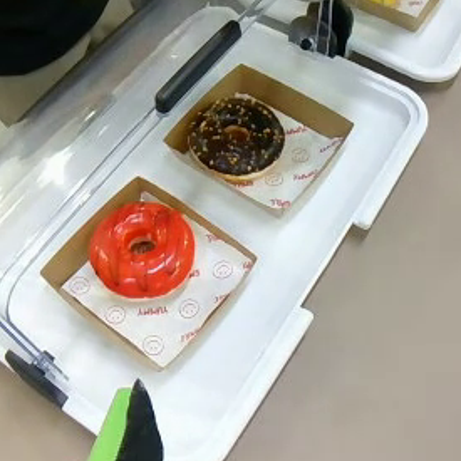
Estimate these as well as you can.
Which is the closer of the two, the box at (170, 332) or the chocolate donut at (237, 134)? the box
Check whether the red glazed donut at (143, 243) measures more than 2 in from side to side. yes
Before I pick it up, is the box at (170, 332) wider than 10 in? no
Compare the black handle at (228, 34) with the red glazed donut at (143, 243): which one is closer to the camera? the black handle
